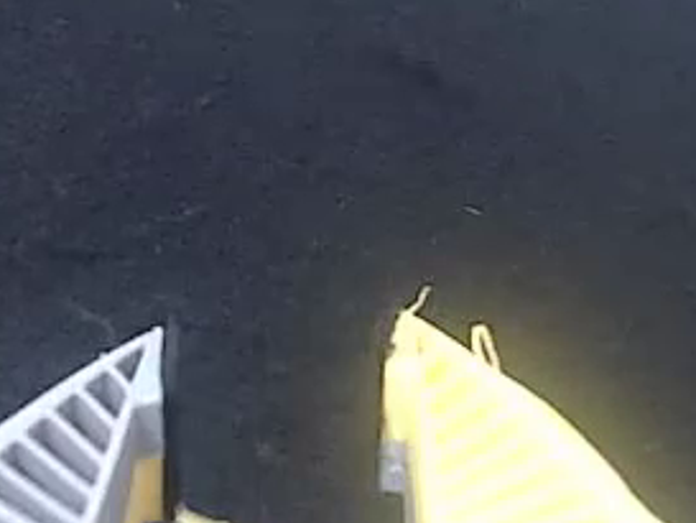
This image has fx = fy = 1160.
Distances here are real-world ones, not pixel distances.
Input: Measure point x=335, y=338 to point x=449, y=496, straight line. Answer in a sentence.
Output: The distance separating point x=335, y=338 and point x=449, y=496 is roughly 14.5 centimeters.
Input: Point x=449, y=496 nearer to the lens than point x=87, y=304? Answer yes or no.
Output: yes
Input: Camera-wise, point x=291, y=381 or point x=172, y=49, which is closer? Answer in a sentence.
Output: Checking point x=291, y=381 against point x=172, y=49, the one with less depth is point x=291, y=381.
Input: I want to know how far point x=166, y=246 is from point x=87, y=304. Answer in a sentence.
Output: Measured in 3D, the distance from point x=166, y=246 to point x=87, y=304 is 2.4 centimeters.
Input: Between point x=661, y=368 and point x=172, y=49, what's the distance? Answer in a sentence.
Output: The distance separating point x=661, y=368 and point x=172, y=49 is roughly 14.6 centimeters.
Input: What's the camera depth reading for point x=166, y=246? Answer in a sentence.
Output: Looking through the camera, point x=166, y=246 is about 26.0 centimeters away.
Input: What depth would a depth sensor at the camera report for point x=335, y=338? Answer in a sentence.
Output: Along the camera's viewing axis, point x=335, y=338 is 25.3 centimeters out.
